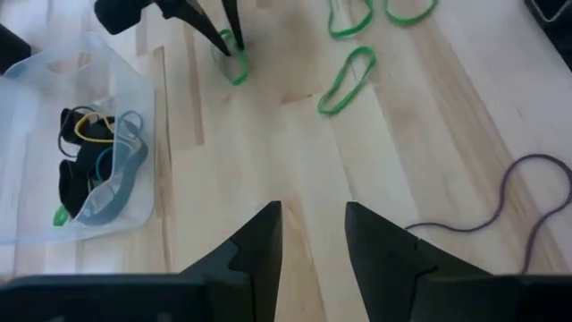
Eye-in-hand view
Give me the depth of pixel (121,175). Roughly 0.275 meters from the viewpoint.
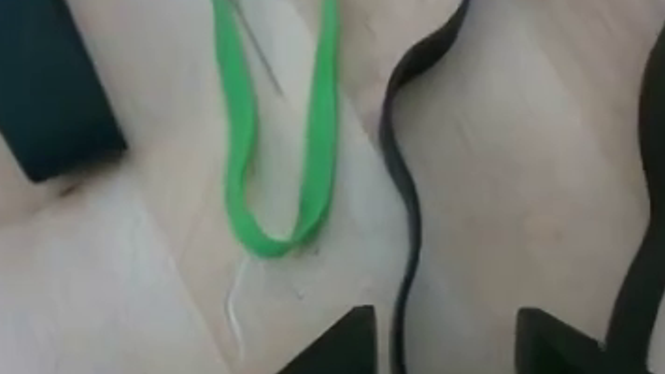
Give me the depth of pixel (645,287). Roughly 0.115 meters from the viewpoint.
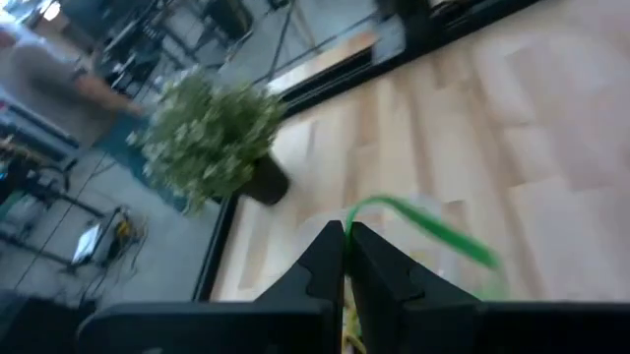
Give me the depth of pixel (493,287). Roughly 0.268 meters from the viewpoint.
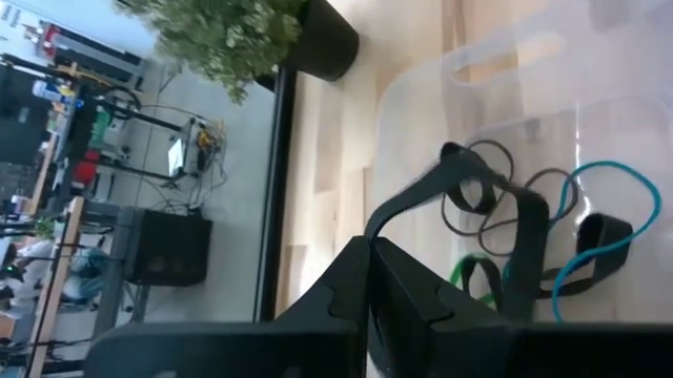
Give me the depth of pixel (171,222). Roughly 2.390 meters from the viewpoint.
